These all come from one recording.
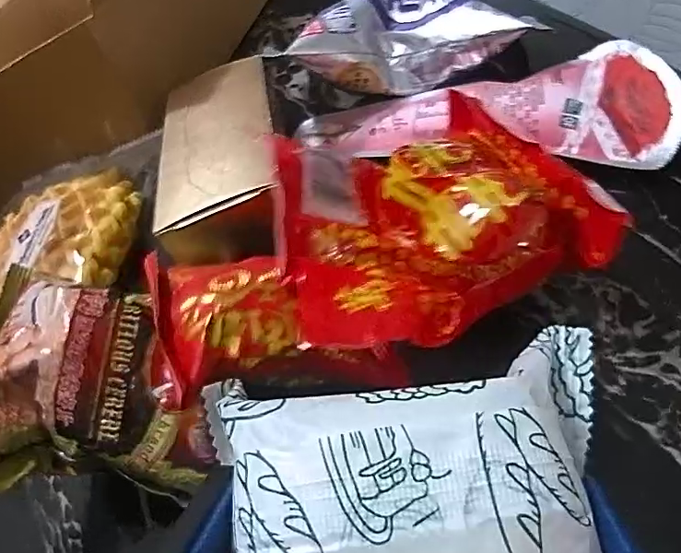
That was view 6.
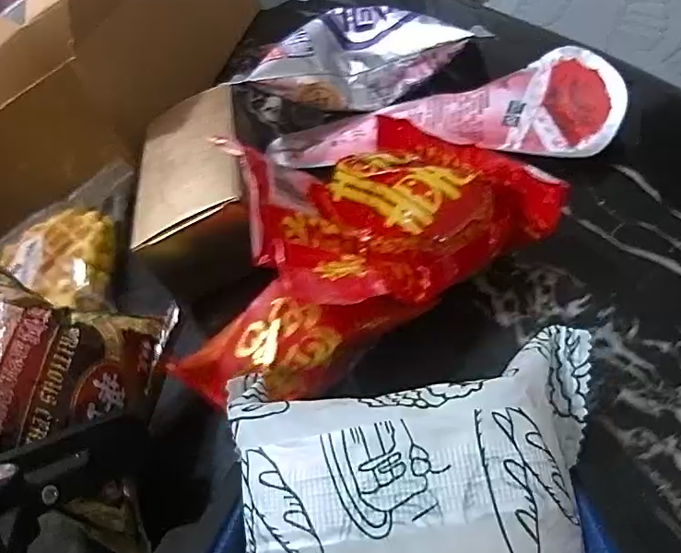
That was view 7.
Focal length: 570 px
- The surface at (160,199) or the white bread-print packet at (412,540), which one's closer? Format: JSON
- {"answer": "white bread-print packet at (412,540)"}
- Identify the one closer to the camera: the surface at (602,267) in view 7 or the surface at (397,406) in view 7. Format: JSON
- {"answer": "surface at (397,406) in view 7"}
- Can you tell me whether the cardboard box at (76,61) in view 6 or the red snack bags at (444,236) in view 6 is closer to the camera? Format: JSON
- {"answer": "red snack bags"}
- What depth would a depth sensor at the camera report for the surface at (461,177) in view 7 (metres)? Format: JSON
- {"answer_m": 0.16}
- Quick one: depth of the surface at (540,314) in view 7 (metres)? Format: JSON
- {"answer_m": 0.16}
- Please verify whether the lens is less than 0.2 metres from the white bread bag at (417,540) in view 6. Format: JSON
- {"answer": true}
